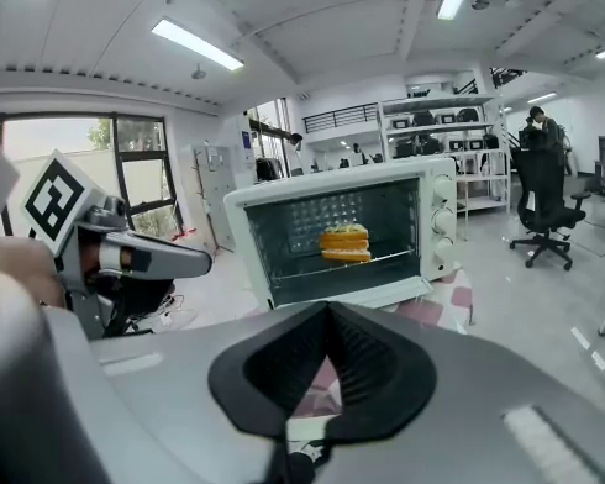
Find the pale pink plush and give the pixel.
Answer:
This image doesn't seem to have a pale pink plush in it.
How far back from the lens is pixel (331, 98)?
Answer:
Roughly 3.96 m.
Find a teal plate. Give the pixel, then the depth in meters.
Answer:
I don't see a teal plate.
